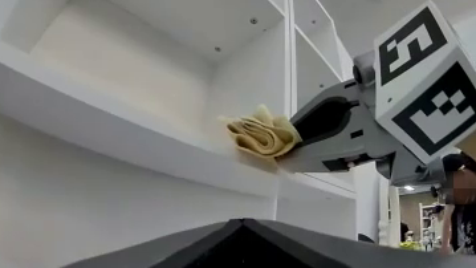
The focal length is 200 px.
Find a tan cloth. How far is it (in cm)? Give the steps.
Position in the image: (268, 135)
Edge pixels: (253, 115), (276, 156)
Apparent size = √((276 - 253)² + (156 - 115)²) = 47 px
True size ≈ 5.1 cm
Depth = focal length · true size / apparent size = 200 · 5.1 / 47 = 21.7 cm
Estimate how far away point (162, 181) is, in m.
0.387
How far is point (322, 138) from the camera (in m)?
0.178
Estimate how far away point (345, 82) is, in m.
0.203
